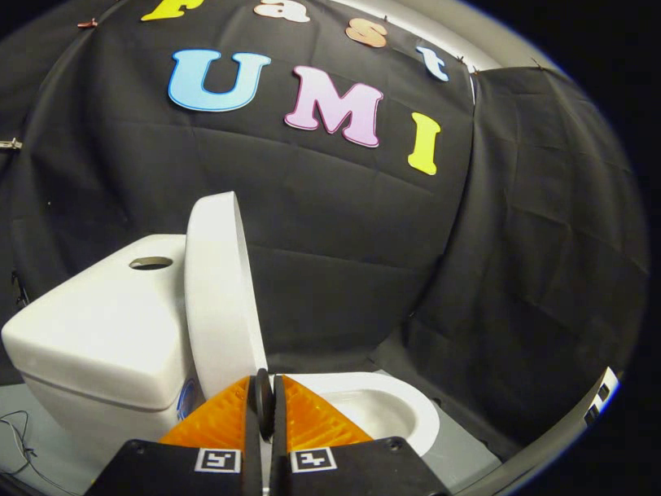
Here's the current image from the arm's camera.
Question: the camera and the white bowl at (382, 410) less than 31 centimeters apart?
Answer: No.

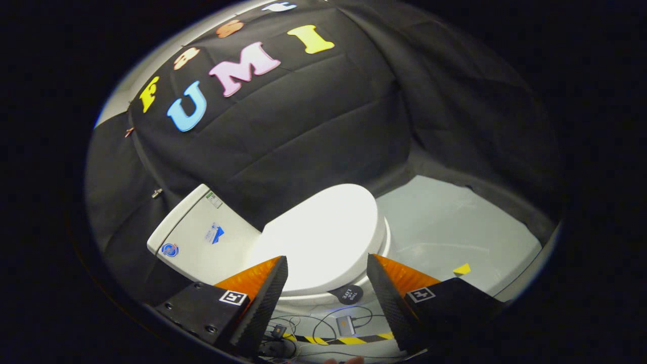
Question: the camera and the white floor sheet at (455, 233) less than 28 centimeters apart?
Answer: No.

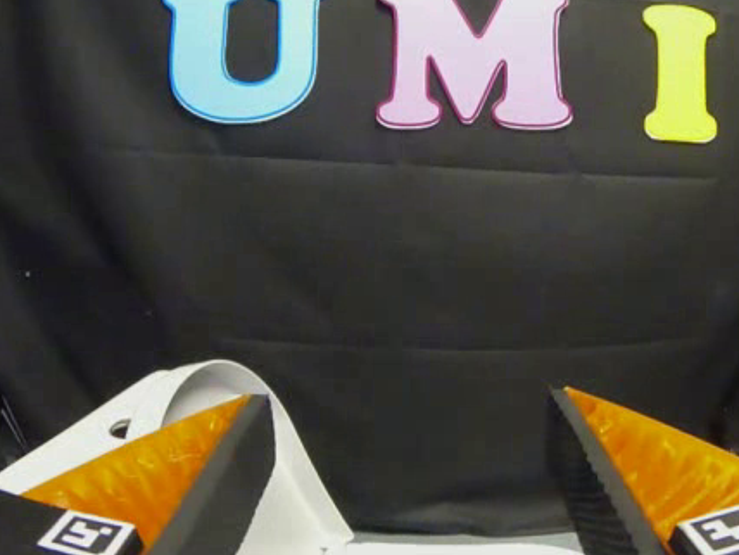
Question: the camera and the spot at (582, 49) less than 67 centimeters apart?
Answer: No.

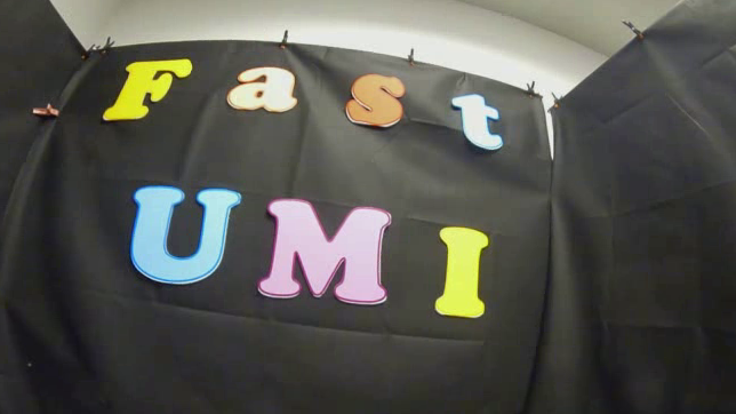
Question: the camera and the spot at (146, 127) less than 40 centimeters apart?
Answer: No.

